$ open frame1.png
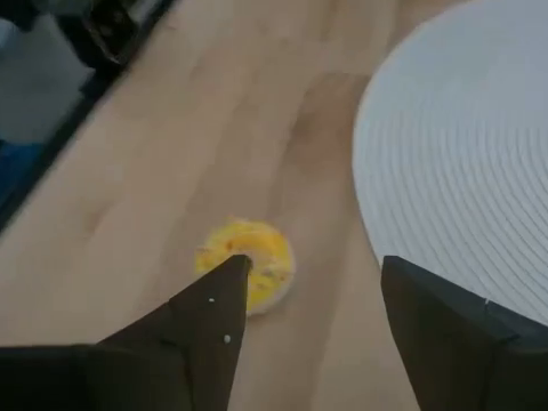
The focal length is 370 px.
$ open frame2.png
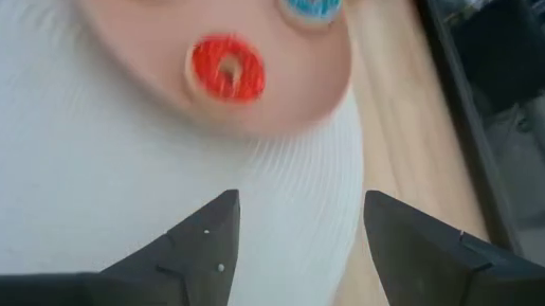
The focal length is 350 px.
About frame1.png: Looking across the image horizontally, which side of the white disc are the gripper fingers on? left
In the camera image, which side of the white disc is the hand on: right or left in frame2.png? right
